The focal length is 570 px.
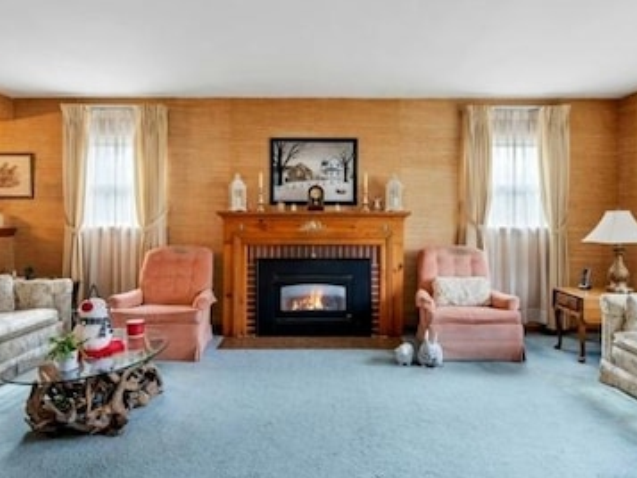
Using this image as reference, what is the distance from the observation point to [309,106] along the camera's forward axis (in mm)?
6682

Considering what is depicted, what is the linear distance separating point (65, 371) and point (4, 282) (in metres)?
2.66

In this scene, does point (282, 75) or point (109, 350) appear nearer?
point (109, 350)

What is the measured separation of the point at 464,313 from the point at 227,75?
3.24 m

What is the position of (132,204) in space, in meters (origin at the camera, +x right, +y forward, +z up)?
(-2.13, 6.59, 0.38)

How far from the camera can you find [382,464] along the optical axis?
2.90m

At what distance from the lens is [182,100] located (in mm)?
6684

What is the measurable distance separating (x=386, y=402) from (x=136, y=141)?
4.24 m

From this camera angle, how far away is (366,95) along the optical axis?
6546 millimetres

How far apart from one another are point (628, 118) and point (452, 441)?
4920 millimetres

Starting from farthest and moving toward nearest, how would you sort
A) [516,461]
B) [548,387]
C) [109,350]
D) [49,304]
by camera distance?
1. [49,304]
2. [548,387]
3. [109,350]
4. [516,461]

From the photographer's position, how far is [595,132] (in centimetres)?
670

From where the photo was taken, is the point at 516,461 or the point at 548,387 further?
the point at 548,387

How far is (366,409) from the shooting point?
12.6ft

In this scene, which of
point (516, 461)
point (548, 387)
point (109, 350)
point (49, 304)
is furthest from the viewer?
point (49, 304)

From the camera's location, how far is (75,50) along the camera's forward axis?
489cm

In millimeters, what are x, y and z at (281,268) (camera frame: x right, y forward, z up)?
(-420, 6336, -340)

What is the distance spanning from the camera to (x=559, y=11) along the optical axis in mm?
4064

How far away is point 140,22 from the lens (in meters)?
4.25

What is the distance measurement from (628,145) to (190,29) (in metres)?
4.92

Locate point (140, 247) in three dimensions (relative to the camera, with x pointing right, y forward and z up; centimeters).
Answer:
(-204, 652, -10)

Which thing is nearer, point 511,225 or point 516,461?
point 516,461

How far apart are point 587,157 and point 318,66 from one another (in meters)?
3.41
